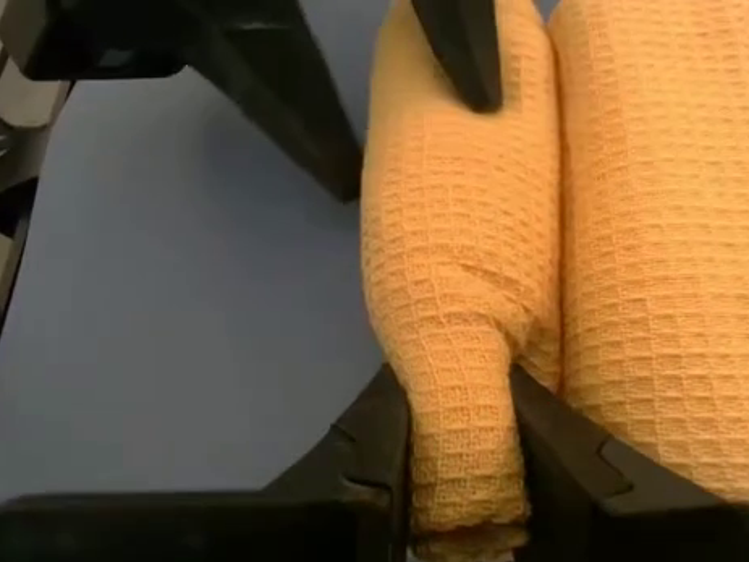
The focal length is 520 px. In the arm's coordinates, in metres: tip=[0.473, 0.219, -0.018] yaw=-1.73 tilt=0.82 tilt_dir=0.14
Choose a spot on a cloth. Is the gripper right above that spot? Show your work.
Cloth: at (460, 196)
Spot straight below the gripper: (459, 383)
Gap right in the image: about 0.007 m
Gap up in the image: about 0.028 m
Image right, in the arm's axes = (cos(yaw), sin(yaw)) = (cos(-1.73), sin(-1.73)) = (-0.159, -0.987)
Image up, in the arm's axes = (-sin(yaw), cos(yaw)) = (0.987, -0.159)
Move = gap right * image right + gap up * image up = 0.007 * (-0.159, -0.987) + 0.028 * (0.987, -0.159) = (0.027, -0.011) m
Target = tip + move = (0.473, 0.219) + (0.027, -0.011) = (0.500, 0.208) m
Distance to move = sqrt(0.027^2 + (-0.011)^2) = 0.029 m
Lined up (within 0.02 m)? 0.029 >= 0.02, so no
